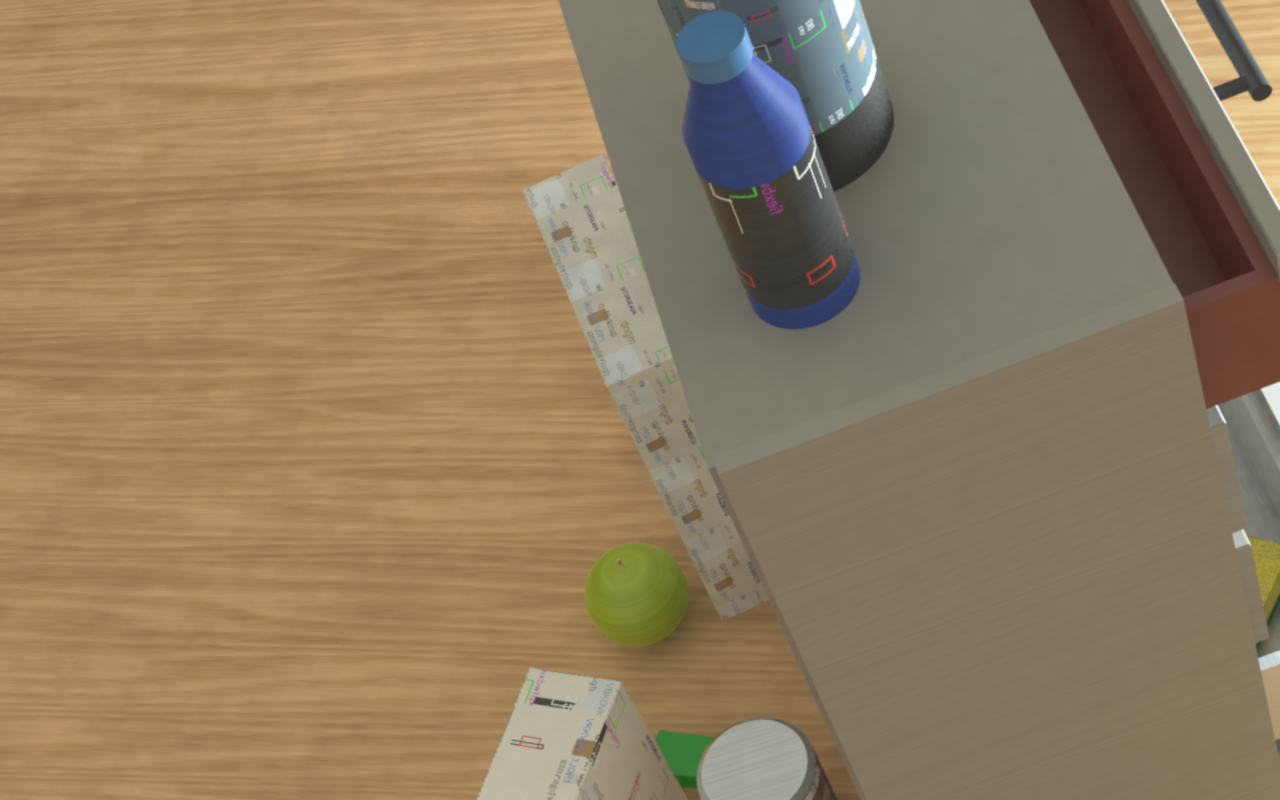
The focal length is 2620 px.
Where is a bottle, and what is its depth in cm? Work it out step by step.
Position in the image: (764, 178)
Endpoints: (704, 190), (817, 149)
Size in the image = sqrt((817 - 704)^2 + (190 - 149)^2) = 120 px
True size ≈ 5.2 cm
Distance from the camera = focal length * true size / size in the image = 2620 * 5.2 / 120 = 113.5 cm
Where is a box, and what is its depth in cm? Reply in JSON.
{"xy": [640, 368], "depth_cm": 158.3}
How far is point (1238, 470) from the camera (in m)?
1.592
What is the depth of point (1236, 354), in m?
1.219
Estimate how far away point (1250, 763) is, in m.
1.456
